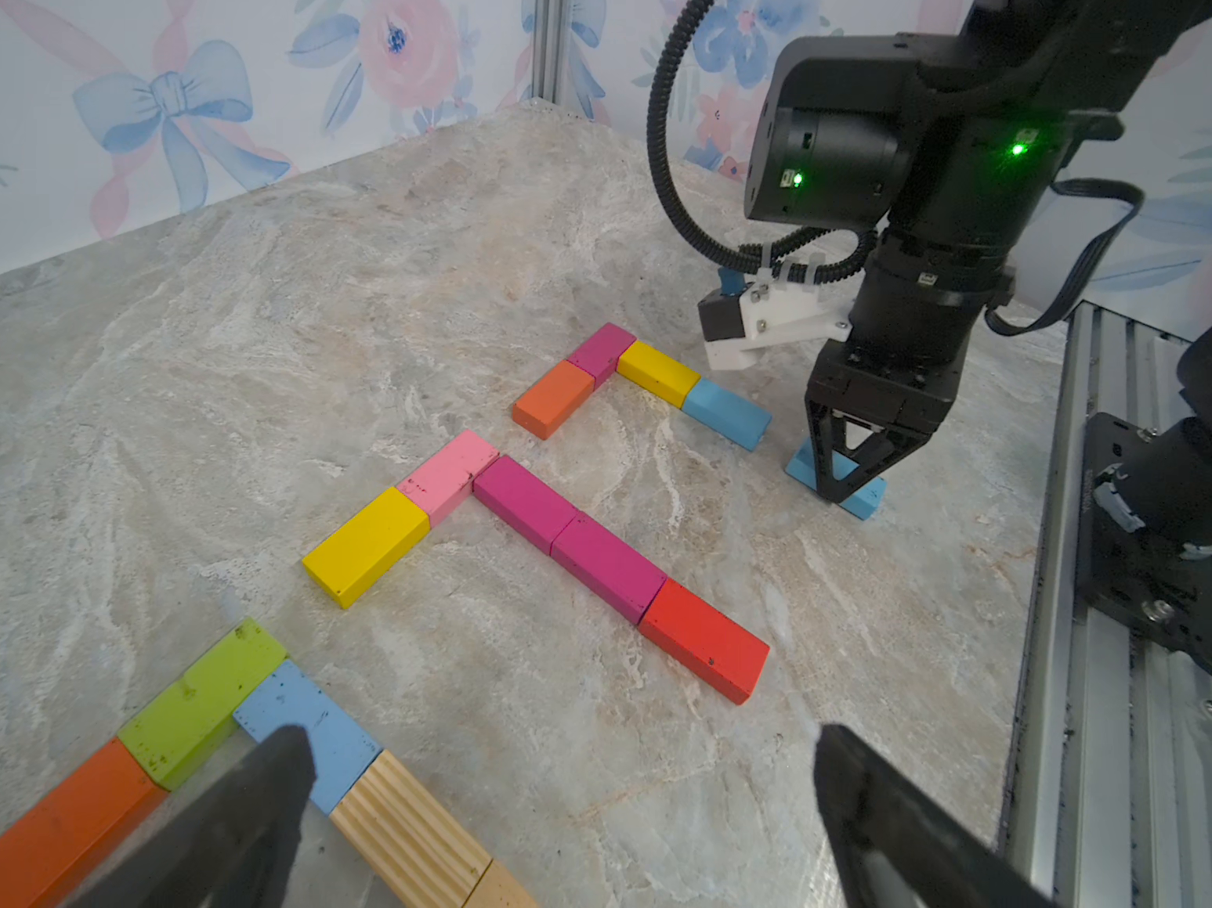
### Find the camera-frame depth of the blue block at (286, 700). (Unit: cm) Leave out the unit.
23.0

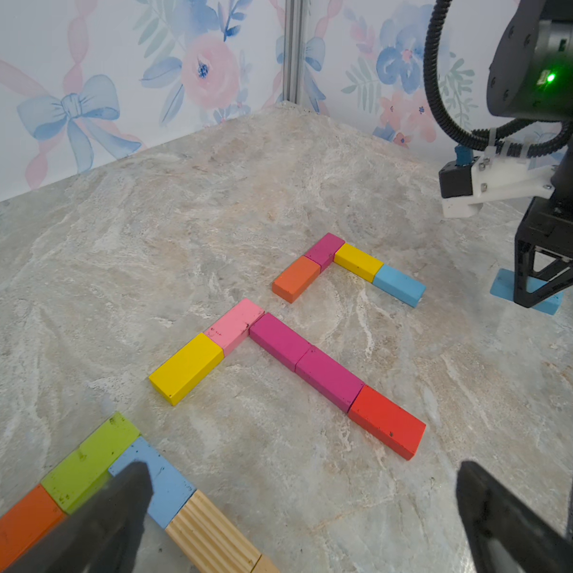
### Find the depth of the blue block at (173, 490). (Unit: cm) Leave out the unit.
22.7

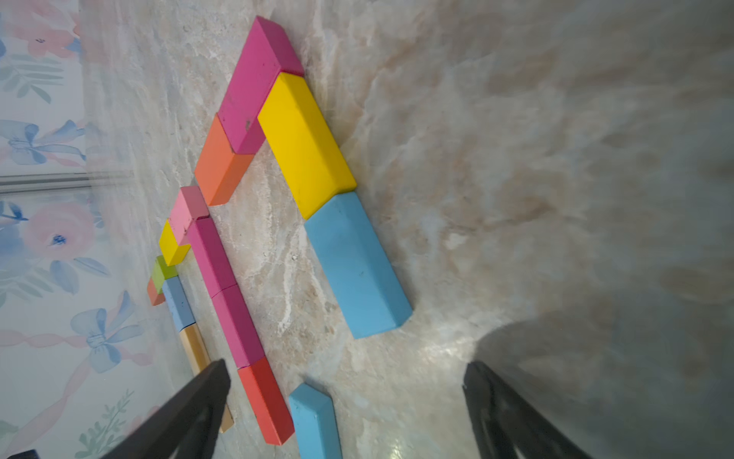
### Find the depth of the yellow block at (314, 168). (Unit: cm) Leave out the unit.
11.7

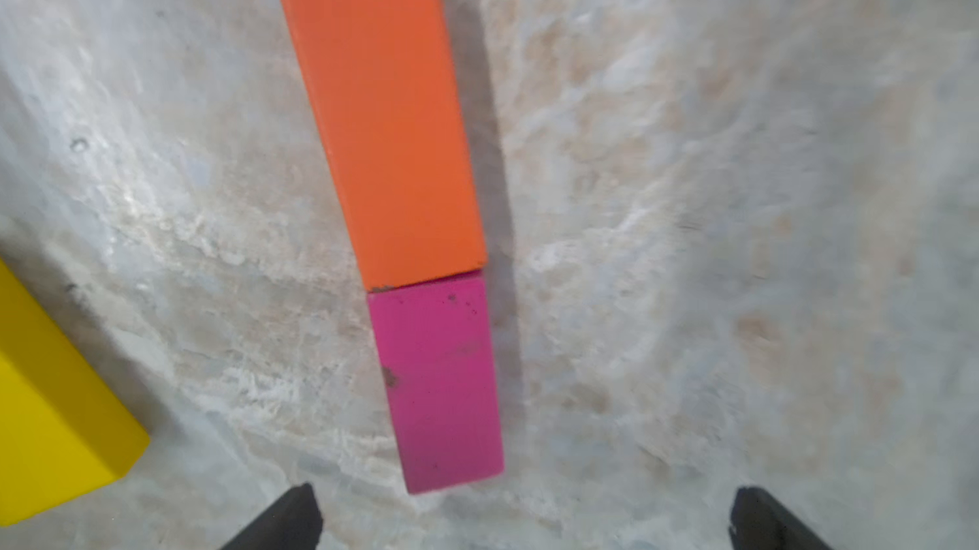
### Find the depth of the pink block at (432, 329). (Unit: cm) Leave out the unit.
11.4

